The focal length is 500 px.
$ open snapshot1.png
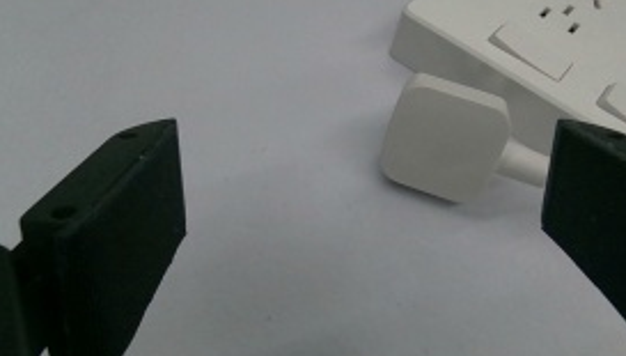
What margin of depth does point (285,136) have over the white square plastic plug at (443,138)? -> About 2.7 centimeters.
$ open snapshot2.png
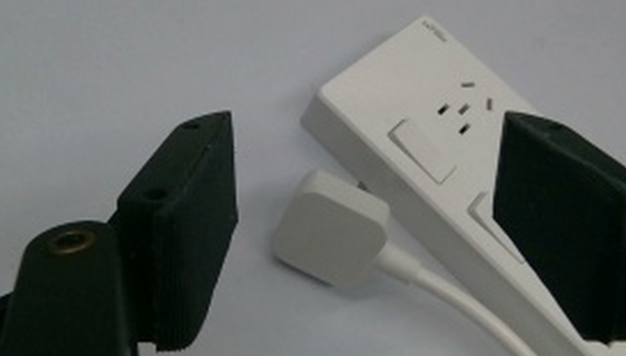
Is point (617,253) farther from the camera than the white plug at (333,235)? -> No.
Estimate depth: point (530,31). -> About 29.8 centimeters.
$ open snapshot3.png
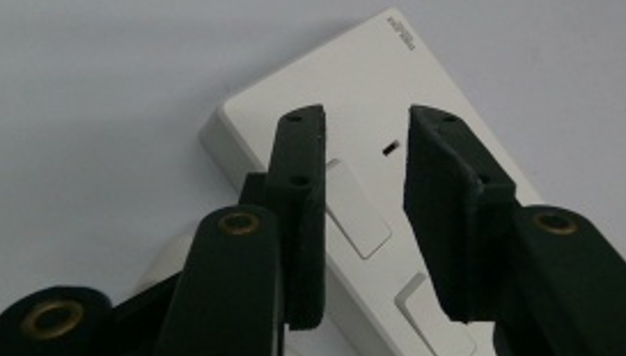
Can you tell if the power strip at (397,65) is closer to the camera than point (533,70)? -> Yes.
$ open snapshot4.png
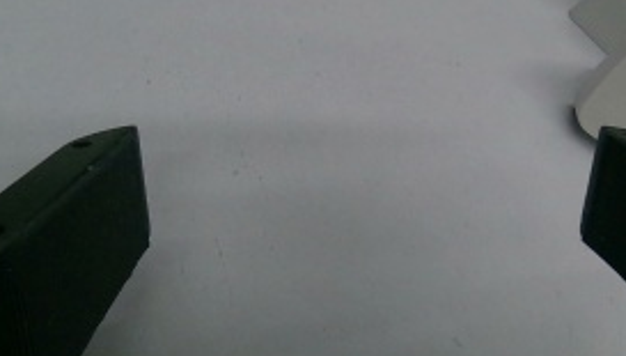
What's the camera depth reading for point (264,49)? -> About 14.4 centimeters.
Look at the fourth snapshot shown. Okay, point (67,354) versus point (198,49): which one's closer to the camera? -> Point (67,354).
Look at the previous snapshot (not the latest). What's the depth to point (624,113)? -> About 25.7 centimeters.
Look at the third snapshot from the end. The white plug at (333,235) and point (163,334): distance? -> About 10.4 centimeters.
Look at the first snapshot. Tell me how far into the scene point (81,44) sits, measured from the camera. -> About 19.7 centimeters.
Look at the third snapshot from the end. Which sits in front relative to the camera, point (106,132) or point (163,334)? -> Point (163,334).
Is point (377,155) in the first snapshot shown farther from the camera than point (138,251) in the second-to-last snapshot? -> Yes.
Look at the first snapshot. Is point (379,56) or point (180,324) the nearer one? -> Point (180,324).
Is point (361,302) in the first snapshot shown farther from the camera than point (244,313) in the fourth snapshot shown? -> Yes.
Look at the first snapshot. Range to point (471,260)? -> About 15.9 centimeters.
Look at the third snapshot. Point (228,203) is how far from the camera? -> About 16.4 centimeters.
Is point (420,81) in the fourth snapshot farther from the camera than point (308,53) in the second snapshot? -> No.
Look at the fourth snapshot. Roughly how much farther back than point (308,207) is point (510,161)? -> About 2.5 centimeters.
